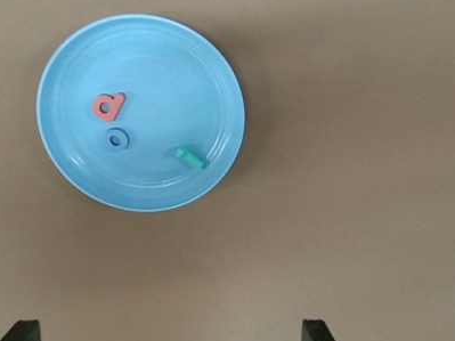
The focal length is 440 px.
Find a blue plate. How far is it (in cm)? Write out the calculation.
Location: (183, 108)
Edges: (38, 112), (243, 112)
Span in the image = 243 - 38 = 205 px
Actual span ≈ 19.5 cm
Distance from the camera = focal length · actual span / span in the image = 440 · 19.5 / 205 = 41.9 cm
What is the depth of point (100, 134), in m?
0.45
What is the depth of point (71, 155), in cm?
44.3
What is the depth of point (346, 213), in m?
0.50
